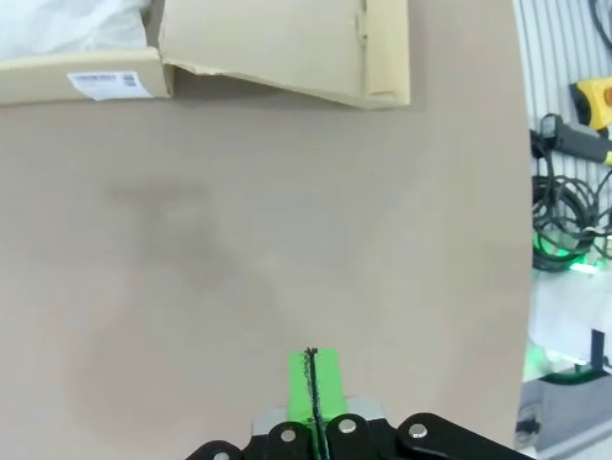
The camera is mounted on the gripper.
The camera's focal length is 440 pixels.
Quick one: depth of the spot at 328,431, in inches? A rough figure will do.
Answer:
Around 4 inches.
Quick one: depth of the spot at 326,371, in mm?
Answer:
Close to 124 millimeters.
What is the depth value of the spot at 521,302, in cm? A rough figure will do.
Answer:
Looks like 47 centimeters.
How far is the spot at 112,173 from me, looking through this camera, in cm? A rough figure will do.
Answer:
The spot at 112,173 sits about 36 centimeters away.
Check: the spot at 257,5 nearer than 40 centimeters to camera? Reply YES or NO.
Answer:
YES
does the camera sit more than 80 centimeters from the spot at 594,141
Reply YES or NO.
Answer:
NO
